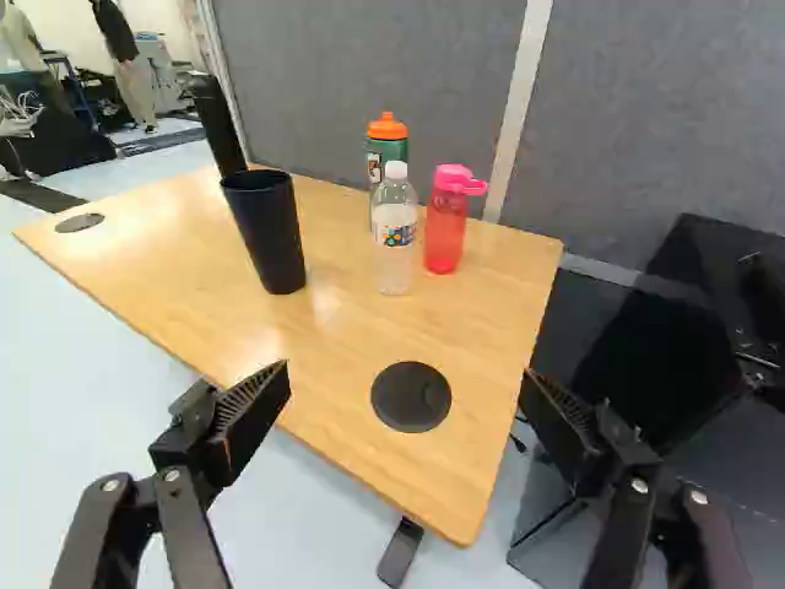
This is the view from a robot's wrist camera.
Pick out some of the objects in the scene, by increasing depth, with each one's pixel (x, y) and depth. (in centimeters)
1. clear plastic bottle: [394, 204]; 37.9 cm
2. black cup: [261, 204]; 38.0 cm
3. pink water bottle: [447, 207]; 45.6 cm
4. green bottle with orange lid: [386, 140]; 50.2 cm

